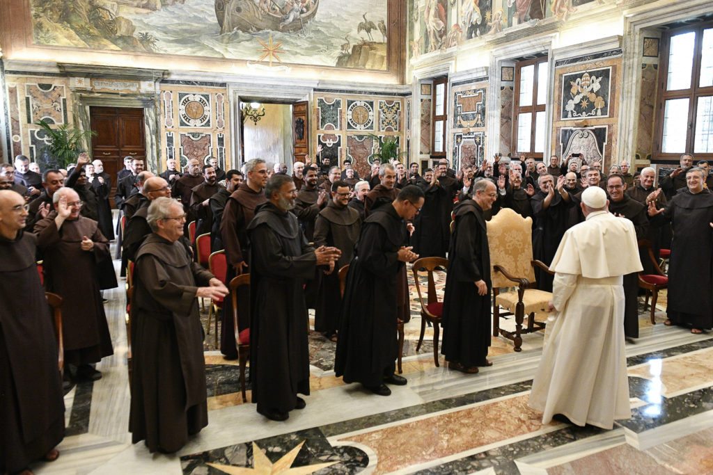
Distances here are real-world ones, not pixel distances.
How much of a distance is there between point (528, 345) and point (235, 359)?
10.1ft

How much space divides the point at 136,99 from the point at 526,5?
419 inches

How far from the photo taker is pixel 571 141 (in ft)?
38.5

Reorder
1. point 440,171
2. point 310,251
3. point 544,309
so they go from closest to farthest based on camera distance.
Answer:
point 310,251 → point 544,309 → point 440,171

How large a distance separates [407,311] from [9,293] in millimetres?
4065

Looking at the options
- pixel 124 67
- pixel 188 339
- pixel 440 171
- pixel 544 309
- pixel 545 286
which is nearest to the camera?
pixel 188 339

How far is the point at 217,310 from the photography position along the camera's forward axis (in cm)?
564

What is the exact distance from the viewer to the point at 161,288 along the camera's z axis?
10.5 feet

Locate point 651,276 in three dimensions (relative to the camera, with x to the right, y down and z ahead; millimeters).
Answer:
(3620, 479, 6473)

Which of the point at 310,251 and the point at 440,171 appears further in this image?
the point at 440,171

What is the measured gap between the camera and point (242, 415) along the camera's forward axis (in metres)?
4.07

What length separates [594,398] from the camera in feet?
12.6

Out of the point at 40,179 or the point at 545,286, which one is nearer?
the point at 545,286

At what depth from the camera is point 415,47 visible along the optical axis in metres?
17.3

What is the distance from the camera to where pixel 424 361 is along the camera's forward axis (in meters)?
5.24

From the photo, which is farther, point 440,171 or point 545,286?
point 440,171

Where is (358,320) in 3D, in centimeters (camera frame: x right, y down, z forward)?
(2, 68, 434)

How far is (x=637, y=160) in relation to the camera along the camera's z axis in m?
10.5

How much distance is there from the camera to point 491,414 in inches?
163

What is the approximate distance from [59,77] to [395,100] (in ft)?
32.9

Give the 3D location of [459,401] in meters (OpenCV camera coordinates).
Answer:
(0.85, 1.35, 4.34)

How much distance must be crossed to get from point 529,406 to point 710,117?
27.9 feet

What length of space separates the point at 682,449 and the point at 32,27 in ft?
54.4
